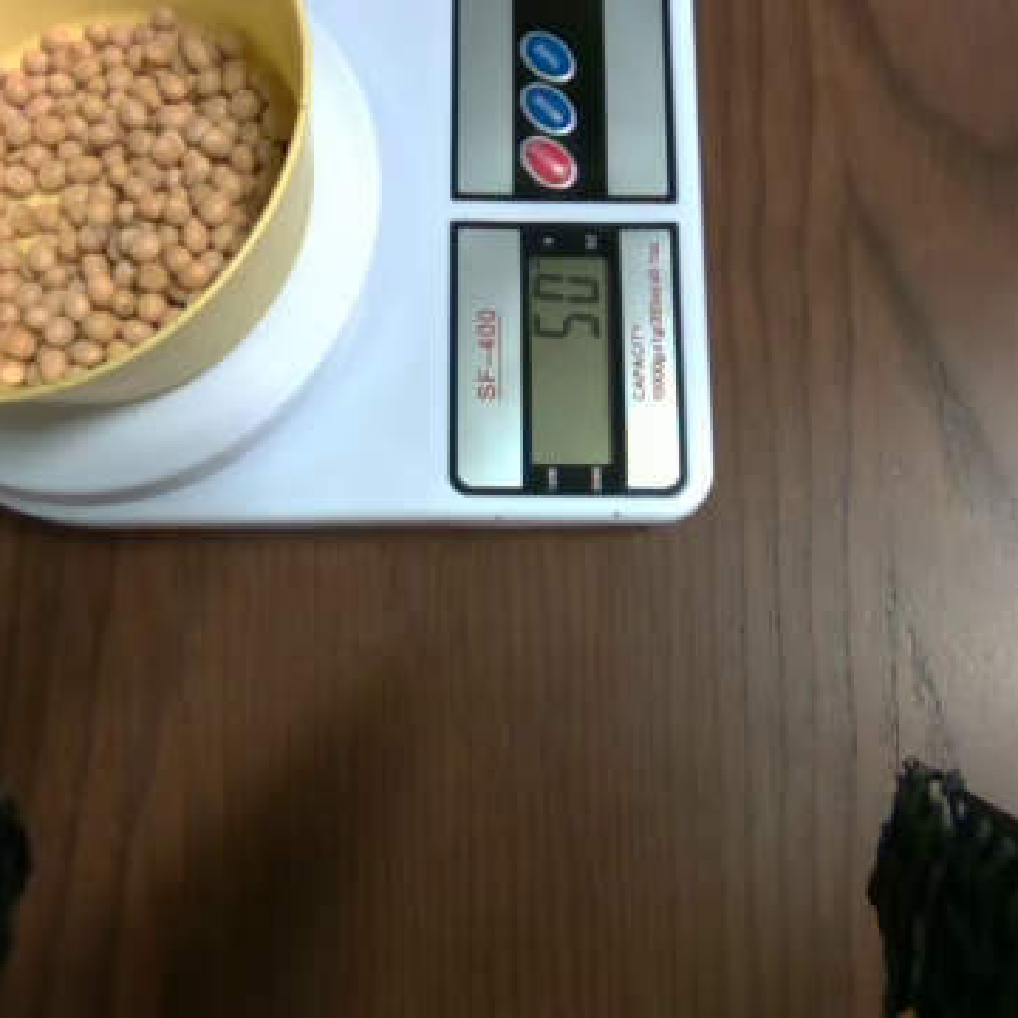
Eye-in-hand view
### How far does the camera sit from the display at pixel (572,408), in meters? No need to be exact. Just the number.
0.21

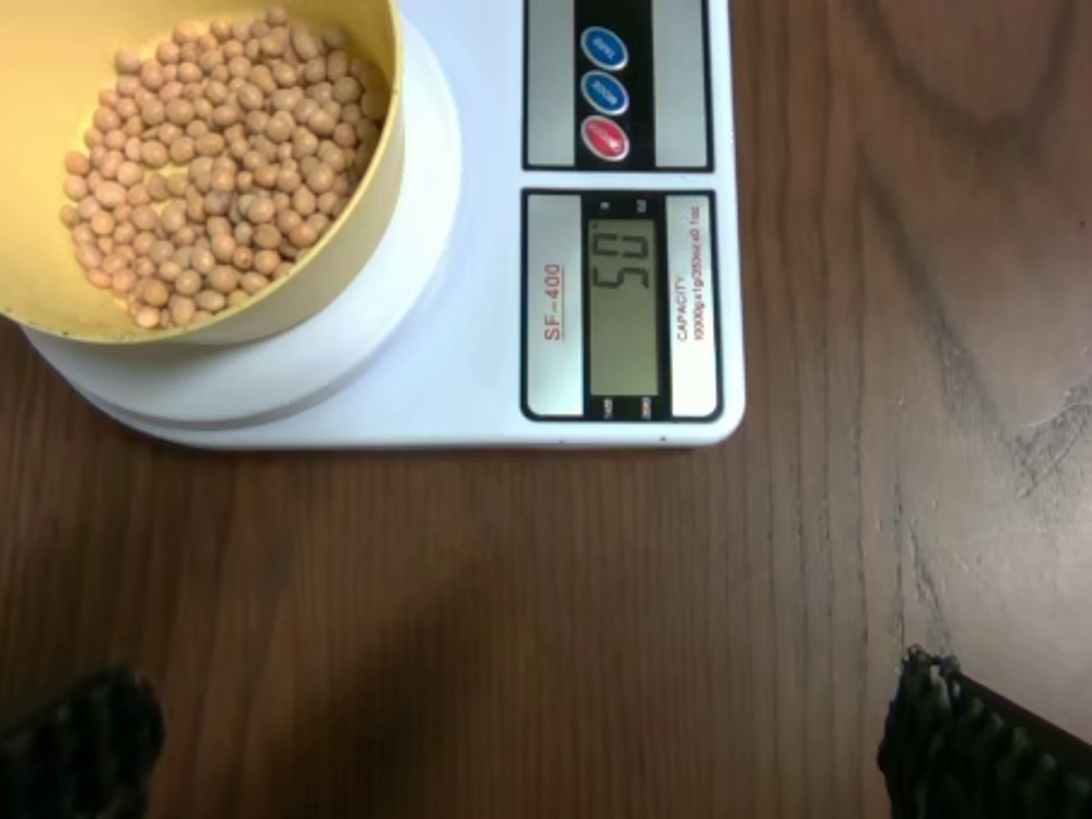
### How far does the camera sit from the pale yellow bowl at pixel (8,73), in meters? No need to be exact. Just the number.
0.19

